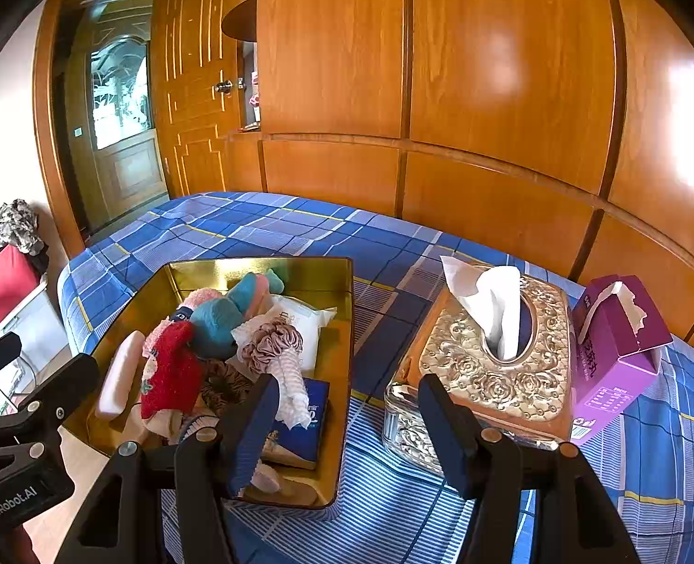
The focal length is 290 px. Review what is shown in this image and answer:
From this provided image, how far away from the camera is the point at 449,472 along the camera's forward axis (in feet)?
0.219

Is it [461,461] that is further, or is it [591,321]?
[591,321]

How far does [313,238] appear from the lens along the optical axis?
0.489 m

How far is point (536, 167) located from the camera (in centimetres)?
37.6

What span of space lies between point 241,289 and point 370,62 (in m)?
0.477

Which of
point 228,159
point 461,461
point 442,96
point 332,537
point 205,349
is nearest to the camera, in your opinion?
point 461,461

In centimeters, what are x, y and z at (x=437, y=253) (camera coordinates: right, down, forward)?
(14.7, -4.8, 44.7)

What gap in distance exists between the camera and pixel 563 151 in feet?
1.093

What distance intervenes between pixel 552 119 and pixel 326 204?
1.601 feet

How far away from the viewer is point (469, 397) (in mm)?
133

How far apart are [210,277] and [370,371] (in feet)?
0.835

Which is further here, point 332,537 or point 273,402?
point 332,537

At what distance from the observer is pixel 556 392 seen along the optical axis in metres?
0.122

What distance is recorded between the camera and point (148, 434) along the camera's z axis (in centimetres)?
16.3

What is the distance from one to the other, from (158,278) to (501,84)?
608 millimetres

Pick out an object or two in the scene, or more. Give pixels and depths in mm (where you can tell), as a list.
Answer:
- mauve scrunchie (273, 346): 203 mm
- gold metal tray (345, 349)
- snowman (168, 372): 184 mm
- ornate gold tissue box (493, 363): 147 mm
- purple tissue carton (618, 344)
- teal sock (217, 319): 232 mm

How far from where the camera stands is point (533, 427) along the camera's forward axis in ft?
0.363

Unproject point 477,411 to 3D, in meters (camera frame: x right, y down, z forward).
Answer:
(0.068, 0.066, 0.125)
